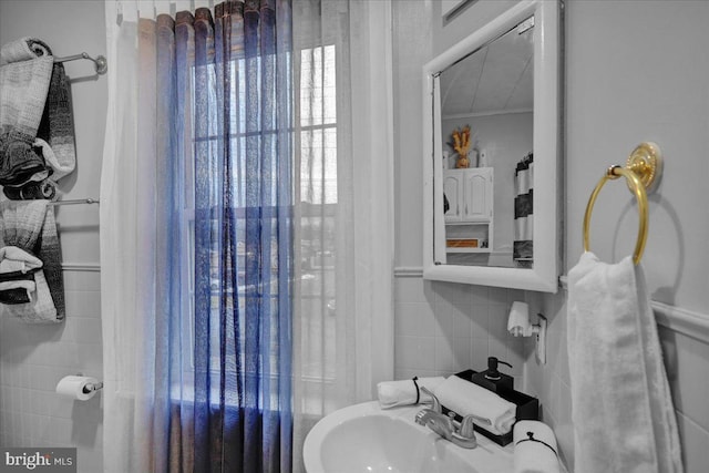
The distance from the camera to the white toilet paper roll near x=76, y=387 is 115.3 centimetres.
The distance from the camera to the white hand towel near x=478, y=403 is 81.0 centimetres.
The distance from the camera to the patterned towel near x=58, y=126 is 120.2 centimetres.
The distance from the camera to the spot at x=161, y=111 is 107.8 centimetres.
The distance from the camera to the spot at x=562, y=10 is 73.1 centimetres.
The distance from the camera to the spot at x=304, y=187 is 100.8 centimetres.
